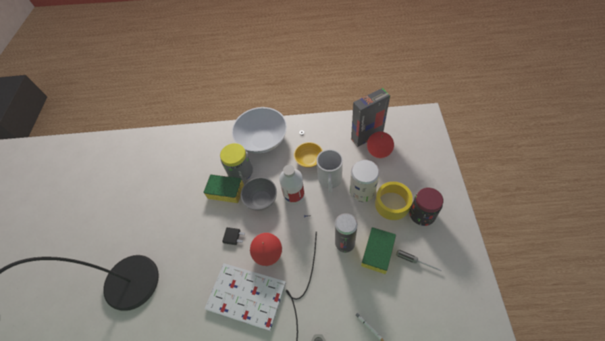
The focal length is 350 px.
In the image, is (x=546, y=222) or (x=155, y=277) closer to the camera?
(x=155, y=277)

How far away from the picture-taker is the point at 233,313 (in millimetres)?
842

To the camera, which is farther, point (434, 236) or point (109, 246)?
point (109, 246)

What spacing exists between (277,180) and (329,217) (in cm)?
19.4

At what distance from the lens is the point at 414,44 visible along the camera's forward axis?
2664 mm

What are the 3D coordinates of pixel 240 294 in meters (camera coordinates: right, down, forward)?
(-0.154, 0.306, 0.865)

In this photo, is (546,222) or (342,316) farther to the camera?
(546,222)

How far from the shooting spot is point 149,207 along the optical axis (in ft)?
3.39

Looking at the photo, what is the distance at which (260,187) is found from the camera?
3.361 ft

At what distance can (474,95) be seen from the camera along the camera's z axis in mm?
2350

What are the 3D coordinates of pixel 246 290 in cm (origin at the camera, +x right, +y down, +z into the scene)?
(-14.0, 29.7, 86.9)

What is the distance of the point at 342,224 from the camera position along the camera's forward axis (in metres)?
0.81

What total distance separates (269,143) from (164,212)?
37.6 centimetres

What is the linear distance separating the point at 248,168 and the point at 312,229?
0.845 ft

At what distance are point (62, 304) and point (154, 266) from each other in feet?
0.82

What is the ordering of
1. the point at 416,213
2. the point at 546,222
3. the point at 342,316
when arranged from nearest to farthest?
the point at 342,316
the point at 416,213
the point at 546,222

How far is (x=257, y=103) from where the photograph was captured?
8.113ft

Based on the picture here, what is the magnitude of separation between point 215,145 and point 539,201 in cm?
177.9

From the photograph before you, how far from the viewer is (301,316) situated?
2.754 feet

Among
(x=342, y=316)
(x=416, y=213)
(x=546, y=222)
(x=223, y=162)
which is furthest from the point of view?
(x=546, y=222)

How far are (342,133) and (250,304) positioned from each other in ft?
1.89

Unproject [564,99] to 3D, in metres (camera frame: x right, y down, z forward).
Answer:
(1.701, -0.457, 2.271)

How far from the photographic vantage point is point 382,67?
2.56 meters
